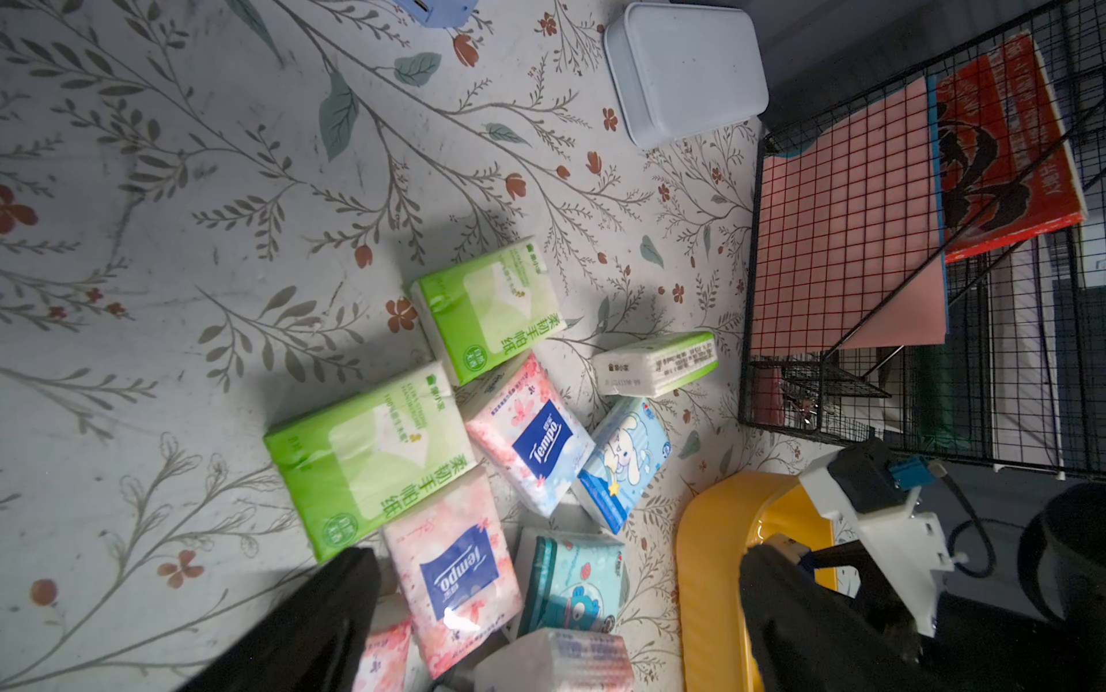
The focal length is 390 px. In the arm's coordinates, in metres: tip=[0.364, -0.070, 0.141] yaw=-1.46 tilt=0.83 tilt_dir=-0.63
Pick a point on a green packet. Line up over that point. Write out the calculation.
Green packet: at (371, 454)
Going straight down, the gripper lands at: (422, 488)
Offset right in the picture ≈ -0.022 m
Offset up in the picture ≈ 0.017 m
Picture right, in the arm's axes = (cos(yaw), sin(yaw)) = (cos(-1.46), sin(-1.46)) = (0.111, -0.994)
Picture up, in the arm's axes = (-sin(yaw), cos(yaw)) = (0.994, 0.111)
Move = offset right × picture right + offset up × picture up = -0.022 × (0.111, -0.994) + 0.017 × (0.994, 0.111) = (0.014, 0.024) m
New position = tip + move = (0.364, -0.070) + (0.014, 0.024) = (0.378, -0.046) m
Distance to move = √(0.014² + 0.024²) = 0.028 m
Lined up already (within 0.02 m)? 0.028 ≥ 0.02, so no
